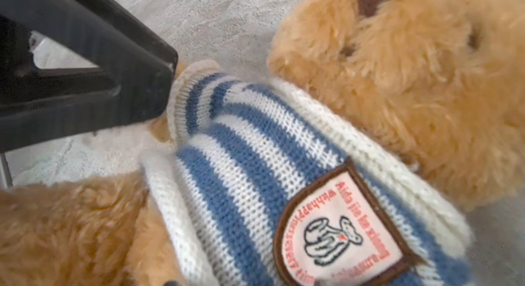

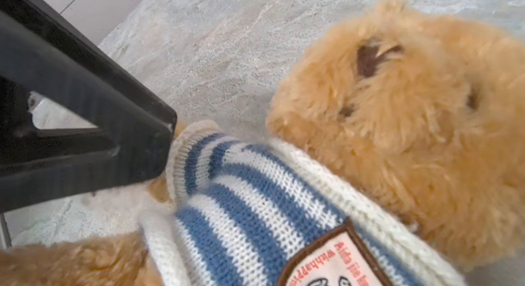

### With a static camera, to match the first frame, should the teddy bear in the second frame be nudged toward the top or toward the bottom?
toward the top

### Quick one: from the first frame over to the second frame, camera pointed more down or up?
up

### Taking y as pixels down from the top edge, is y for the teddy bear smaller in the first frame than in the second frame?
yes

